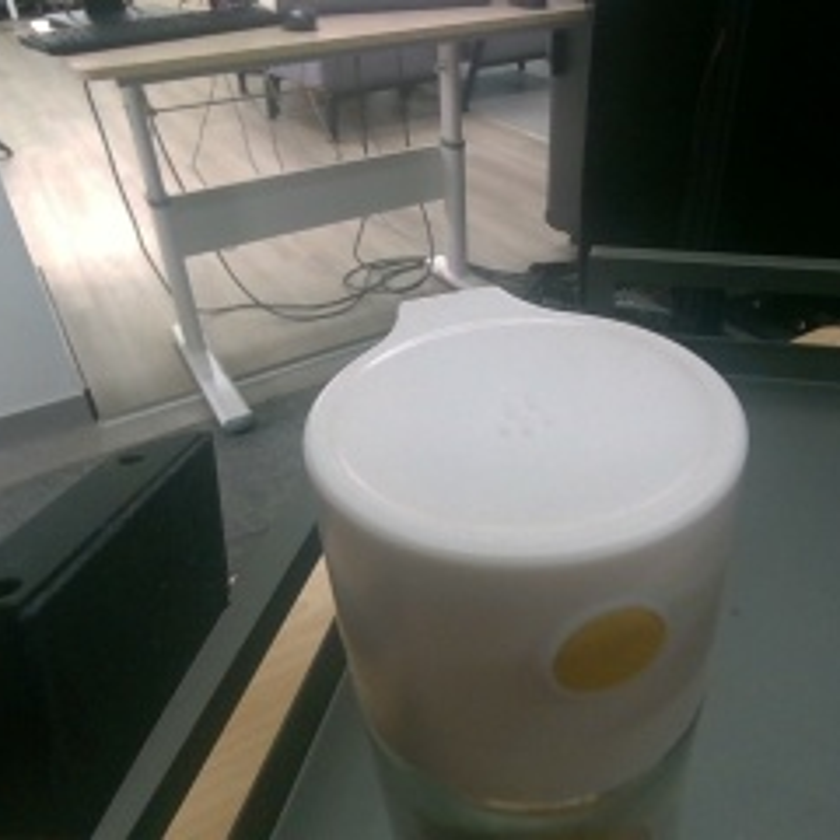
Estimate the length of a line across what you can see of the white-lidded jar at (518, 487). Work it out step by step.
True size ≈ 6.6 cm
Opposite edges: (464, 796), (549, 313)
Apparent size = √((549 − 464)² + (796 − 313)²) = 490 px
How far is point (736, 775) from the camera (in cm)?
17.9
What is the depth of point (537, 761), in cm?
9.2
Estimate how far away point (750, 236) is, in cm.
128.0
